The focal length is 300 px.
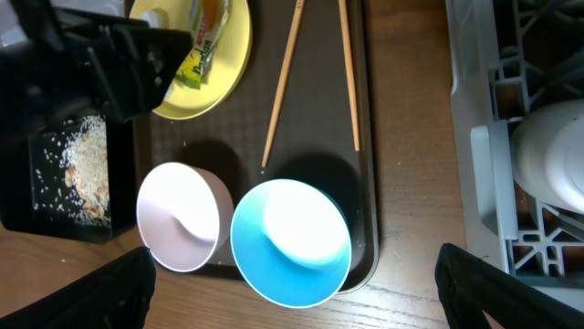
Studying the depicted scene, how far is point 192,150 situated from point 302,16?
19.8cm

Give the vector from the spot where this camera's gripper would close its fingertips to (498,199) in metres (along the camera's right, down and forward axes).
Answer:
(0.112, -0.015, 0.063)

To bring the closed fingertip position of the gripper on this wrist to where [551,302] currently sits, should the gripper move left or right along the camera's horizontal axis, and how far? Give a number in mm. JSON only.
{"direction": "right", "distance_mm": 54}

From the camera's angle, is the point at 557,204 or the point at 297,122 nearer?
the point at 557,204

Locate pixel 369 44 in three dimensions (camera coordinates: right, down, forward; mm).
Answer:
(75, -112, 279)

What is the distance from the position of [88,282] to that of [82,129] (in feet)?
1.524

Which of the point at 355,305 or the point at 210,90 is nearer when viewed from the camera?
the point at 355,305

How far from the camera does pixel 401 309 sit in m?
0.280

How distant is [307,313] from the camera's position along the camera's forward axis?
319mm

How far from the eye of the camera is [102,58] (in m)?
0.208

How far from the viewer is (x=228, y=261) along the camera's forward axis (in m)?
0.353

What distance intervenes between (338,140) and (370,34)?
10.4 cm

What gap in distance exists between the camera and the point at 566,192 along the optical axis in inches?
5.82

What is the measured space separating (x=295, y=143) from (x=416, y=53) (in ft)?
0.463

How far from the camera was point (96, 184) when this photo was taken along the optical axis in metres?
0.437

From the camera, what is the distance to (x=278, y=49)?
0.312 metres

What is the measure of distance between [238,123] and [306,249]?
157mm

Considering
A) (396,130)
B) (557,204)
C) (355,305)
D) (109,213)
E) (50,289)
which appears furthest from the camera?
(50,289)

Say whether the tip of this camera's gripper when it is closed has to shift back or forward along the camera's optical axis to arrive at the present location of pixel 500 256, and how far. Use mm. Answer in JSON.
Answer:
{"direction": "forward", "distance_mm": 65}

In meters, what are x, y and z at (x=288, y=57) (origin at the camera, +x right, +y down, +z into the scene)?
(-0.001, -0.109, 0.305)

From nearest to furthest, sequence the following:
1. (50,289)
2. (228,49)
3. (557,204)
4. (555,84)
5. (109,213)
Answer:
(557,204), (555,84), (228,49), (109,213), (50,289)

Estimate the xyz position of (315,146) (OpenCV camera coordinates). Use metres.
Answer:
(0.026, -0.017, 0.302)

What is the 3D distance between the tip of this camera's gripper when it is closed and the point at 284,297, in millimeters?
207

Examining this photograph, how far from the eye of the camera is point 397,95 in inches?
10.70

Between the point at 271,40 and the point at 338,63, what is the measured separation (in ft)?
0.262

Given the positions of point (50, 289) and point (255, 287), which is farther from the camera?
point (50, 289)

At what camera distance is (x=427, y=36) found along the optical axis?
0.259m
